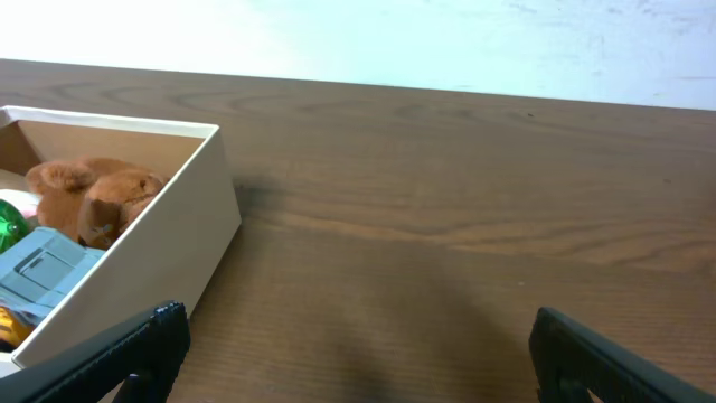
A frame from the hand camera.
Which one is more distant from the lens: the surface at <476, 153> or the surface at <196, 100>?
The surface at <196, 100> is farther.
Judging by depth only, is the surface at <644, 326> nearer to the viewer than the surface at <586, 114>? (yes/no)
yes
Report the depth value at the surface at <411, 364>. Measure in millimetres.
The depth is 242mm.
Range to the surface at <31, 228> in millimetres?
I'd say 256mm.
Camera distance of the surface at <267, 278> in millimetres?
It's roughly 295mm from the lens.
